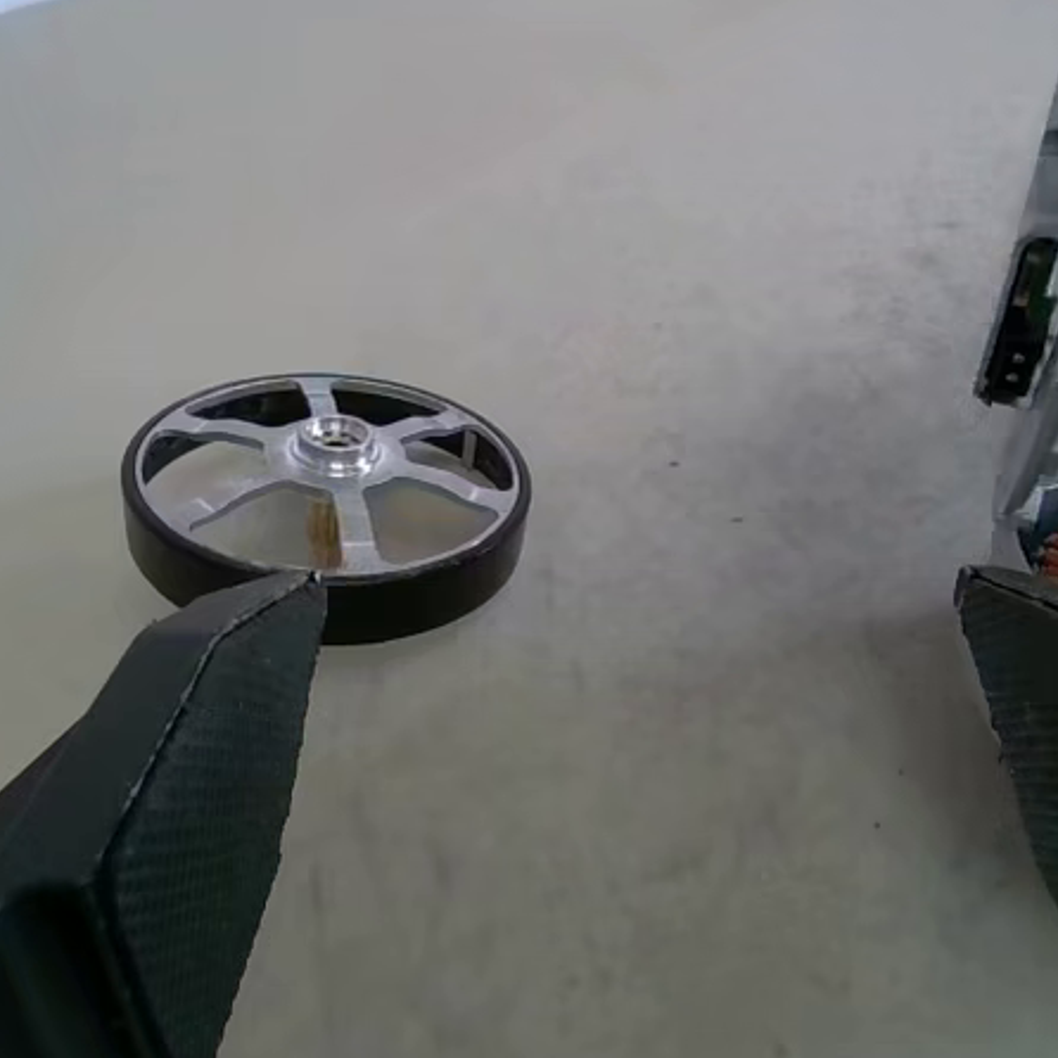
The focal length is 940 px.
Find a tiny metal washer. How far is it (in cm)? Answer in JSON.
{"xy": [328, 440], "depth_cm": 18.6}
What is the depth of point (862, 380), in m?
0.239
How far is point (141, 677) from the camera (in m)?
0.071
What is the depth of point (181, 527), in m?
0.163
